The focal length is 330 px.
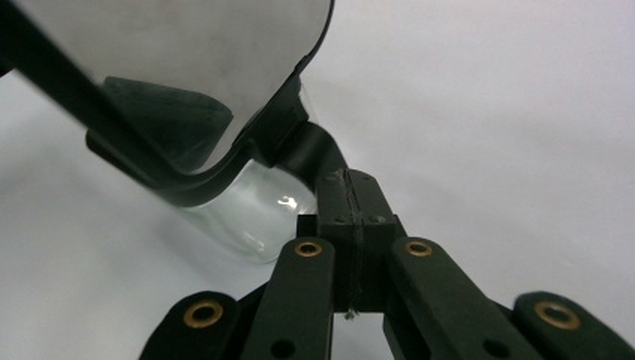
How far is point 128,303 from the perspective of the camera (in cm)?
17.9

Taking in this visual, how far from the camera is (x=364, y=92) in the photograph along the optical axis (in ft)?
0.708

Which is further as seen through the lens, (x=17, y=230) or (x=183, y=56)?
(x=17, y=230)

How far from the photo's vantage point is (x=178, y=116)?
6.4 cm

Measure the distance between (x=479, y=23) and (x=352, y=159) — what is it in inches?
5.36

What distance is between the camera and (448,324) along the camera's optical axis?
5.1 cm

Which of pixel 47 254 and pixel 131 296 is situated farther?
pixel 47 254

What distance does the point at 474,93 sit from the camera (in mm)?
191

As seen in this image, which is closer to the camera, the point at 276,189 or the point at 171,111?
the point at 171,111

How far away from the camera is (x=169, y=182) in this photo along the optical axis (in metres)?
0.071

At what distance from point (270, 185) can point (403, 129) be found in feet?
0.280

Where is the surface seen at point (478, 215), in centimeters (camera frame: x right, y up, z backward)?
(7.6, -1.7, -15.2)

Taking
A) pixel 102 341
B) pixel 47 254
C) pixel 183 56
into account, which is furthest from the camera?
pixel 47 254

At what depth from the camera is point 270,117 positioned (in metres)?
0.093

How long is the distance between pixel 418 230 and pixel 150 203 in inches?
6.69

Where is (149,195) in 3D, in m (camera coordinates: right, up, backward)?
(-0.113, -0.011, -0.219)

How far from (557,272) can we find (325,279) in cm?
12.0

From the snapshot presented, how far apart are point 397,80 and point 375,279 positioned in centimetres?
16.7

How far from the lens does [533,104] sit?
176 millimetres

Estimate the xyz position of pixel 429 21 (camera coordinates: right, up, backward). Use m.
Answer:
(0.082, 0.116, -0.237)

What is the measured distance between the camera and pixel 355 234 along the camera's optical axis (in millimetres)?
77

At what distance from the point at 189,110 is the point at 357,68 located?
18.6cm

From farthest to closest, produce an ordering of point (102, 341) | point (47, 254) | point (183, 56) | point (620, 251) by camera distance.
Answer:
point (47, 254), point (102, 341), point (620, 251), point (183, 56)
